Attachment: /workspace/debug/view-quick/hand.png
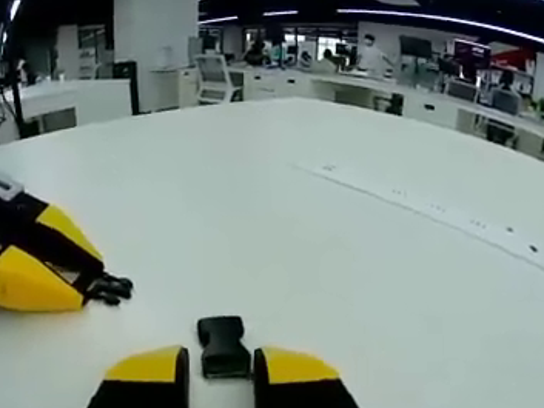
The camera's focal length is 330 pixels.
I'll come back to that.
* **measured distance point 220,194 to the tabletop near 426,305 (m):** 0.187
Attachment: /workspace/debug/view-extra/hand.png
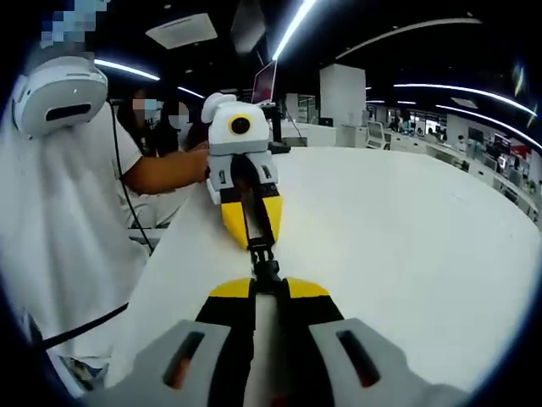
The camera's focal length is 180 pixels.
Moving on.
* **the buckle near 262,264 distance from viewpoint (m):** 0.141
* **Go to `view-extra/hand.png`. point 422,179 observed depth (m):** 0.343
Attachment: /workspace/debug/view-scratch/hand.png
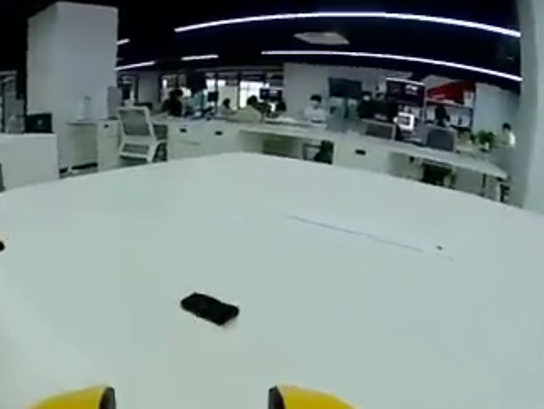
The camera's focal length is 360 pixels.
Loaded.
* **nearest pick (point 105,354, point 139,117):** point 105,354
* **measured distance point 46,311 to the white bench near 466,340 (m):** 0.333
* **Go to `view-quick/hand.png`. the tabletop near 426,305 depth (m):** 0.163
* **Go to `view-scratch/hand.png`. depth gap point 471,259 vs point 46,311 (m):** 0.193
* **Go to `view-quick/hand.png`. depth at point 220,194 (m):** 0.279
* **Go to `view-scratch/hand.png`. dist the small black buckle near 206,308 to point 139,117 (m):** 3.297
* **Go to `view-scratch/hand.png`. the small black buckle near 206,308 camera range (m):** 0.254
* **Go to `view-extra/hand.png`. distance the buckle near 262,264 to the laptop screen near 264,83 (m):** 0.958
